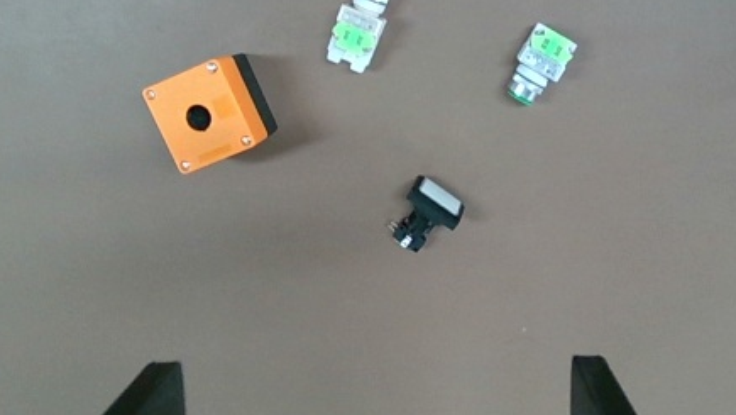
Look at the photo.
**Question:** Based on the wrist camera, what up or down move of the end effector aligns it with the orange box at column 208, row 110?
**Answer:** 41 mm up

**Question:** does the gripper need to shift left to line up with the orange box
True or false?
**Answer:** true

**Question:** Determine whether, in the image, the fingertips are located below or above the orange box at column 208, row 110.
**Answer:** below

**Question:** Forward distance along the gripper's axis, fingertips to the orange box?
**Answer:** approx. 378 mm

